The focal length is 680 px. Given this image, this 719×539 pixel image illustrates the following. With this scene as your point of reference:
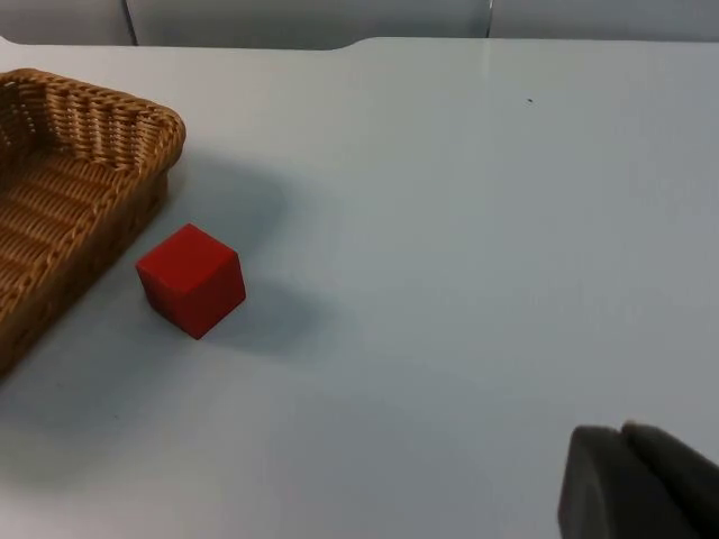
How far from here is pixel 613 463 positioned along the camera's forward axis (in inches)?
4.01

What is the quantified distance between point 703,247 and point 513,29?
35.9 centimetres

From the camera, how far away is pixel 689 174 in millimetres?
595

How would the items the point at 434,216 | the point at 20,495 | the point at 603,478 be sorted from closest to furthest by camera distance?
the point at 603,478 < the point at 20,495 < the point at 434,216

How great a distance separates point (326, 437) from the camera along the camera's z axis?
1.406 ft

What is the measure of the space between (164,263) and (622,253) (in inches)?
13.49

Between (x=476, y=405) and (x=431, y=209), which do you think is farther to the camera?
(x=431, y=209)

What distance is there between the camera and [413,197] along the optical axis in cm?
57.9

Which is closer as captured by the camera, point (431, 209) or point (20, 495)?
point (20, 495)

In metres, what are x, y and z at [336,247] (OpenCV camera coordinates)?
(-0.017, -0.033, 0.540)

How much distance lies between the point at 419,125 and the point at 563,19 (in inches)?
9.59

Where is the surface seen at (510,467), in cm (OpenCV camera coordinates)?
(9.2, 10.8, 41.4)

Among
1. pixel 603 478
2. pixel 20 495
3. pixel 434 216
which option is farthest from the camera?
pixel 434 216

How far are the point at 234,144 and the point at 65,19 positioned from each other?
1.085 ft

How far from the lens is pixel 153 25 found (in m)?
0.794

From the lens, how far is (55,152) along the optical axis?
24.19 inches

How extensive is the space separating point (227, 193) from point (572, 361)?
31.1 centimetres

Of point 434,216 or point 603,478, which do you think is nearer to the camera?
point 603,478

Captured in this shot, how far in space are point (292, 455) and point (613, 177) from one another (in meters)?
0.369

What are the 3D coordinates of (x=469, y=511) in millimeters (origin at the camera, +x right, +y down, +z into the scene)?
(64, 128, 396)

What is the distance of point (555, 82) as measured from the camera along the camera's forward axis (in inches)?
27.25

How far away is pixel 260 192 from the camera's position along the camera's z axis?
0.585 m

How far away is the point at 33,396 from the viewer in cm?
45.1
